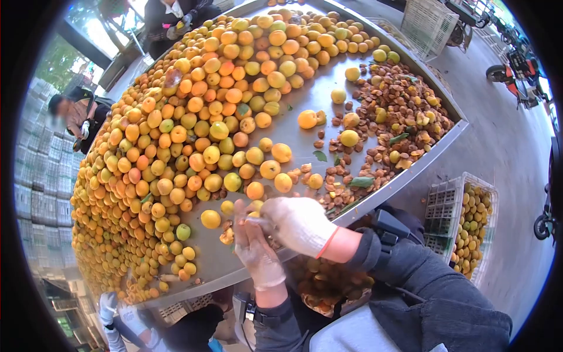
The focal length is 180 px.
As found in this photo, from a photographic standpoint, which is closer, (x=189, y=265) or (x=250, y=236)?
(x=250, y=236)

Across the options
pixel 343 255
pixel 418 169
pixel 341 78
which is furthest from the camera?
pixel 341 78

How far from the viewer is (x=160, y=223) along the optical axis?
15.33 inches

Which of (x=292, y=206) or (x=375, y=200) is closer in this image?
(x=292, y=206)

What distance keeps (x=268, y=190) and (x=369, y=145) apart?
279 millimetres

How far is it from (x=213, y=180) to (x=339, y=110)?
371 mm

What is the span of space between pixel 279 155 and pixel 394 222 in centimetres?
27.9

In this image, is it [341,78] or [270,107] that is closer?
[270,107]

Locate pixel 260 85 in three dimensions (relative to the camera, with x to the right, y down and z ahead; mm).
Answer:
(-76, -241, 424)

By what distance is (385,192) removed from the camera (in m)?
0.343

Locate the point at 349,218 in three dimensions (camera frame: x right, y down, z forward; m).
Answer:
(0.121, 0.082, 0.343)

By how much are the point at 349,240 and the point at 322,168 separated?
20.8 centimetres

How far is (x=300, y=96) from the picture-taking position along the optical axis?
1.592 ft

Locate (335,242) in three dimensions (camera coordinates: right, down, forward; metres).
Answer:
(0.068, 0.097, 0.254)

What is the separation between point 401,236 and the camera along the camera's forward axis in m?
0.251

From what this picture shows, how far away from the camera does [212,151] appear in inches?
15.89

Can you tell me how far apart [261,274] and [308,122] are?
344mm

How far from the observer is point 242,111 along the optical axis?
44.7 centimetres

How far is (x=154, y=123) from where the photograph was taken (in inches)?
14.28

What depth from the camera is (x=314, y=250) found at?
25.0 cm

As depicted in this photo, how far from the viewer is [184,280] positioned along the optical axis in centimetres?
40.7

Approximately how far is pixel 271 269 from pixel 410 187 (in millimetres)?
851

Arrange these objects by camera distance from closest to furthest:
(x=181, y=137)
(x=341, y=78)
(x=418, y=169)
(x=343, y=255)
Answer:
(x=343, y=255), (x=418, y=169), (x=181, y=137), (x=341, y=78)
